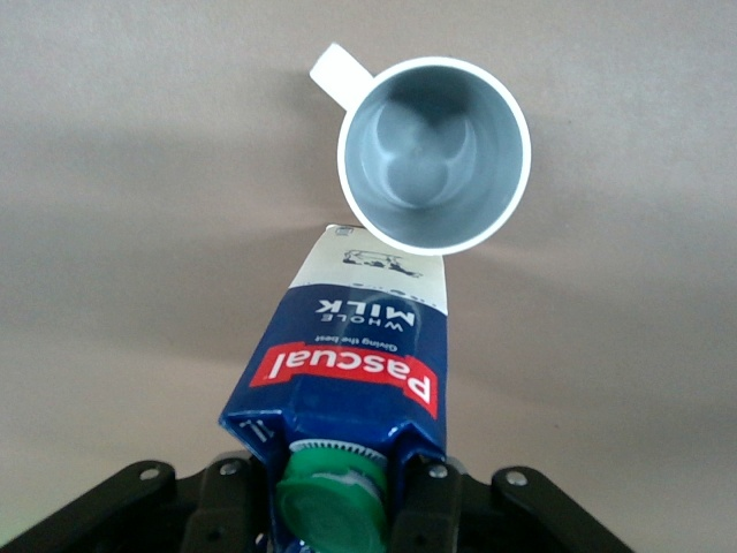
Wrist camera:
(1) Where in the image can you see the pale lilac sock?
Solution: I don't see the pale lilac sock anywhere in the frame.
